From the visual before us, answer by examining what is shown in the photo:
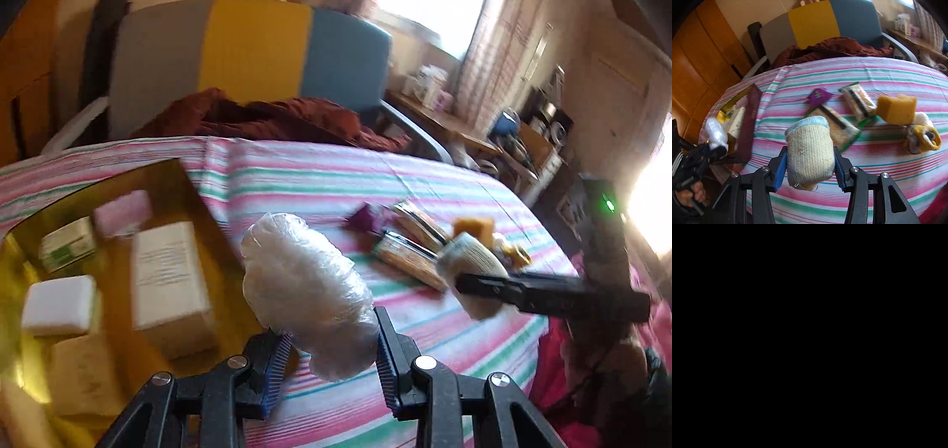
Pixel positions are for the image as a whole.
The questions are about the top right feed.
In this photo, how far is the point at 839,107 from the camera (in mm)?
232

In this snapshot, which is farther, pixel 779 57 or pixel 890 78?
pixel 779 57

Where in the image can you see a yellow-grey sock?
[922,140]

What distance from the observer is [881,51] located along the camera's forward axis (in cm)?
35.5

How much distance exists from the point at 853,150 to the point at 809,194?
0.358ft

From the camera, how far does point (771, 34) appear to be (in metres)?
0.724

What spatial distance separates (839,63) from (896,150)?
0.331 m

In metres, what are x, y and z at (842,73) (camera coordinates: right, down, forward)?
(0.102, -0.147, 0.298)

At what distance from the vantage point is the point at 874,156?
0.494ft

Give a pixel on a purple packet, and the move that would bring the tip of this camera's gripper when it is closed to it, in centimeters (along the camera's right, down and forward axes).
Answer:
(819, 95), offset (2.1, -9.1, 9.9)

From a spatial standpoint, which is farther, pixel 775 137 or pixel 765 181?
pixel 775 137

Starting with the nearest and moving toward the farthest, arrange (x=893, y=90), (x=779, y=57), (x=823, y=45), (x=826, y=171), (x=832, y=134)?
1. (x=826, y=171)
2. (x=832, y=134)
3. (x=893, y=90)
4. (x=823, y=45)
5. (x=779, y=57)

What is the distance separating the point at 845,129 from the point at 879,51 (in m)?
0.498

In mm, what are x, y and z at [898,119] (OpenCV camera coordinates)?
(147, -2, 129)

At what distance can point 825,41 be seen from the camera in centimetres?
43.9

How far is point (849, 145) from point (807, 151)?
113mm

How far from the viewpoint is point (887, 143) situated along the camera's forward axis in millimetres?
153

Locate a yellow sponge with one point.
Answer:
(896, 110)

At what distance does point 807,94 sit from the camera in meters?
0.288

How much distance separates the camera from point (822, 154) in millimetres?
91
